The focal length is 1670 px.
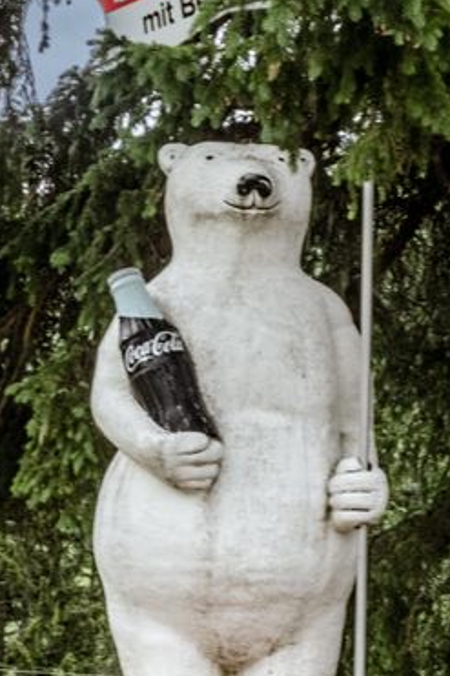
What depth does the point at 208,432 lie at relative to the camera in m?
5.40

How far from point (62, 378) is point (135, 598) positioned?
1278 millimetres

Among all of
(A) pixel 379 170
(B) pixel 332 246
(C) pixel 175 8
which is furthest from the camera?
(B) pixel 332 246

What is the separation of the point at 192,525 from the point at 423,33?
5.94 ft

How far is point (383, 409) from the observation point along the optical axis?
785 centimetres

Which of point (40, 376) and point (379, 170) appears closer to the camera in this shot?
point (379, 170)

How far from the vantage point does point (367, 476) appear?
543cm

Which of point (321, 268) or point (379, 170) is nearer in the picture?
point (379, 170)

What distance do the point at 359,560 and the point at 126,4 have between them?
220 cm

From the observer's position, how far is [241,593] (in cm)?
534

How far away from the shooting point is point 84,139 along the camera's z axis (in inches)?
286

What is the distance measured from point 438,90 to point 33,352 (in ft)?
10.7

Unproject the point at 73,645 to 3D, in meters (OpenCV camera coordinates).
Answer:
(-1.72, 3.51, 19.00)

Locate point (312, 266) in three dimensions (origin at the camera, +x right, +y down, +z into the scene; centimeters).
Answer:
(37, -30, 710)

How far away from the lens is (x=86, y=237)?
665cm

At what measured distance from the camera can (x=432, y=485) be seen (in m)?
8.95

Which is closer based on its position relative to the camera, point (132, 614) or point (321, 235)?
point (132, 614)

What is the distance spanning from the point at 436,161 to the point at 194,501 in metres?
1.85

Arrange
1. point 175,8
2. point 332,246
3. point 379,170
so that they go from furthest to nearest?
point 332,246, point 175,8, point 379,170

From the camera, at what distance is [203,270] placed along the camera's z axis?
573 cm

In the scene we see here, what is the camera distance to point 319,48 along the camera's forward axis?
4.63 metres

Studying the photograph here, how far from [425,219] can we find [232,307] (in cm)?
211

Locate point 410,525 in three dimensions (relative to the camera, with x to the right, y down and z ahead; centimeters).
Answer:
(83, 83, 741)
